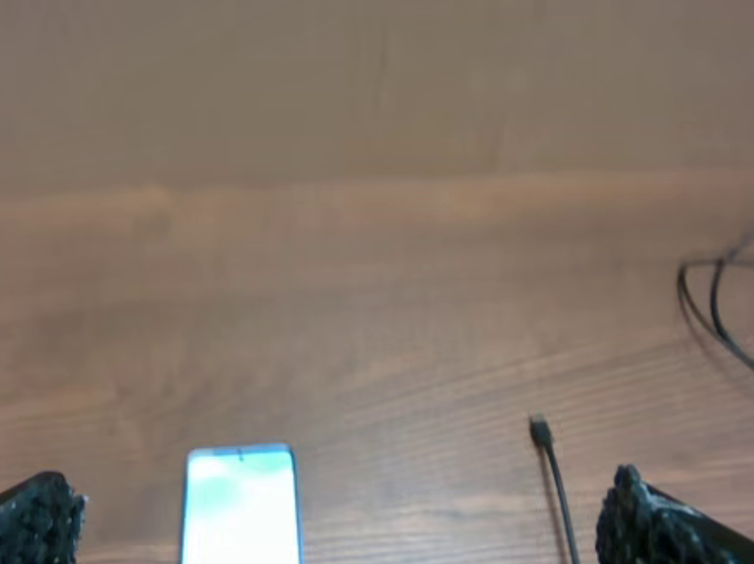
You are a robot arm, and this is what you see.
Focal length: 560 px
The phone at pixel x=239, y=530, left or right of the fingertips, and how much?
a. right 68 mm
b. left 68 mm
b
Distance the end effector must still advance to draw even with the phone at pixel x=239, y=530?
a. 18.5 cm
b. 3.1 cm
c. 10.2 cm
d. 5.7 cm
a
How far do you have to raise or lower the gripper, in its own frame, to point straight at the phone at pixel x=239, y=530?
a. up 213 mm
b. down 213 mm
b
